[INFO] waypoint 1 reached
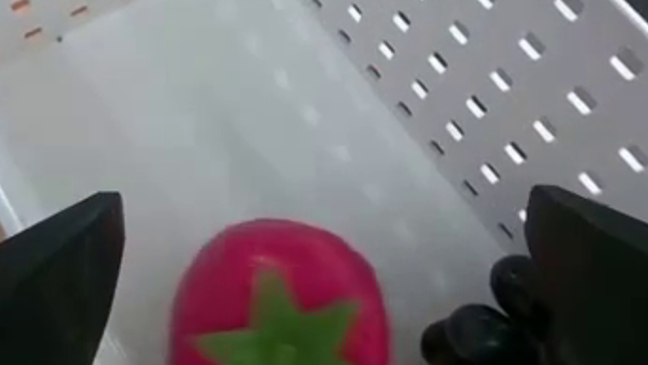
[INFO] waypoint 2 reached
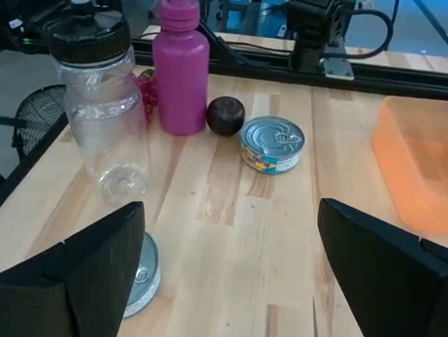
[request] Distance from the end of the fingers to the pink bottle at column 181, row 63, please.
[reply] Distance from the claw tips to the pink bottle at column 181, row 63 is estimated at 31.5cm.
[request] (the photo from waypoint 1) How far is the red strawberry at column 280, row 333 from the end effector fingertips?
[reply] From the fingertips, the distance to the red strawberry at column 280, row 333 comes to 4.5cm.
